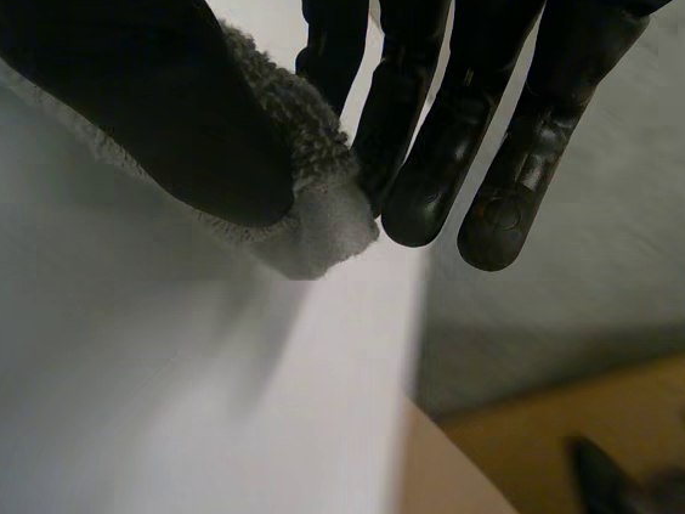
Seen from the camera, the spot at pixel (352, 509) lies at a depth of 0.22 m.
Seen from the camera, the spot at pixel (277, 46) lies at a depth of 0.34 m.
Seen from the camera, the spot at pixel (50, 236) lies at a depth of 0.15 m.
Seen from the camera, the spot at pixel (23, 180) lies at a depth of 0.14 m.
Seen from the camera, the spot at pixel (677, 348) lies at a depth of 0.73 m.
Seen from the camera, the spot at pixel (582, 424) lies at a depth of 0.69 m.
